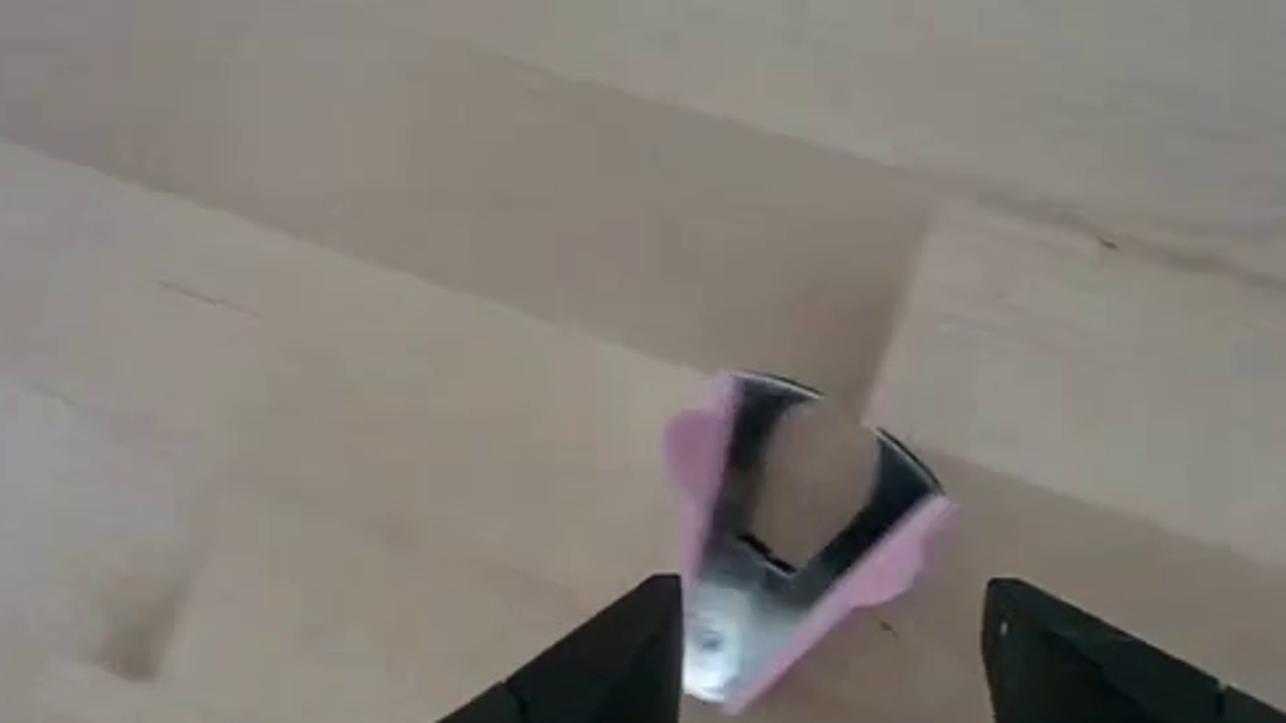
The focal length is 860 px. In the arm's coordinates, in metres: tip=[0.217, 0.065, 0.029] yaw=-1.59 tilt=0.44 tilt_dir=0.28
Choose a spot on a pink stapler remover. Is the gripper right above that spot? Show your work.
Pink stapler remover: pixel (793, 536)
Going straight down, the gripper lands at: (854, 596)
Error right in the image ≈ -0.010 m
Error up in the image ≈ 0.010 m
Image right, in the arm's axes = (cos(yaw), sin(yaw)) = (cos(-1.59), sin(-1.59)) = (-0.019, -1.000)
Image up, in the arm's axes = (-sin(yaw), cos(yaw)) = (1.000, -0.019)
Move = error right × image right + error up × image up = -0.010 × (-0.019, -1.000) + 0.010 × (1.000, -0.019) = (0.010, 0.010) m
Goal = tip + move = (0.217, 0.065) + (0.010, 0.010) = (0.227, 0.075) m
Distance to move = √(0.010² + 0.010²) = 0.014 m
Lined up (within 0.02 m)? 0.014 < 0.02, so yes
